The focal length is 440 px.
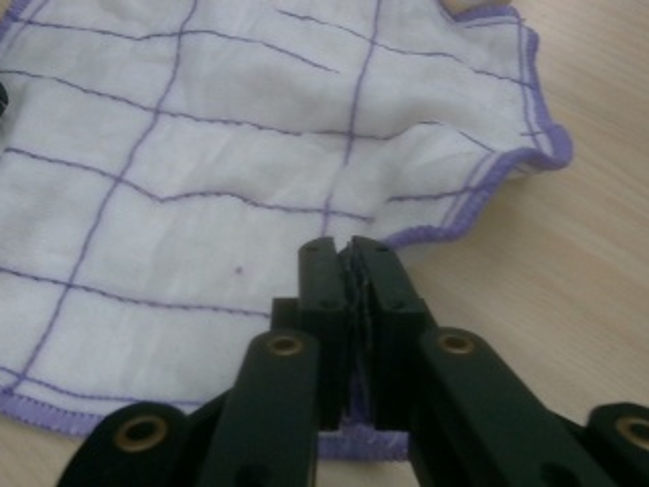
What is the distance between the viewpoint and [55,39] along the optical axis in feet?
0.692

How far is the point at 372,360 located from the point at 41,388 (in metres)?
0.121

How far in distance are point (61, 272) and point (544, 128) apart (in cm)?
21.6

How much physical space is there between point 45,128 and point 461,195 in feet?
0.575

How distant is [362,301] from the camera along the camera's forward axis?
8.9 centimetres

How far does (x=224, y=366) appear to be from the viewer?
14.9cm

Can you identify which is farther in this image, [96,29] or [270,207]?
[96,29]

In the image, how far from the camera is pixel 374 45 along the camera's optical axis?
0.229 meters

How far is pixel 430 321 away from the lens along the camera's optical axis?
80mm

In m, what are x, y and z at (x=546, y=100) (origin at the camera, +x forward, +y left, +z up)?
(0.223, -0.110, 0.071)

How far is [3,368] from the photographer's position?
14.2cm

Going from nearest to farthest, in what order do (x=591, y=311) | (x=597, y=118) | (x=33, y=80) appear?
1. (x=591, y=311)
2. (x=33, y=80)
3. (x=597, y=118)

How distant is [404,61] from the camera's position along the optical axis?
225mm

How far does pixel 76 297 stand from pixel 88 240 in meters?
0.023

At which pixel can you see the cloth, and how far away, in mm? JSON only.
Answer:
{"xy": [177, 183], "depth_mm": 180}

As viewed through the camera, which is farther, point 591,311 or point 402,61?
point 402,61

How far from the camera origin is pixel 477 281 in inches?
6.86

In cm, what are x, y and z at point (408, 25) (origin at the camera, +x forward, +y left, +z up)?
(23.8, -4.5, 11.7)
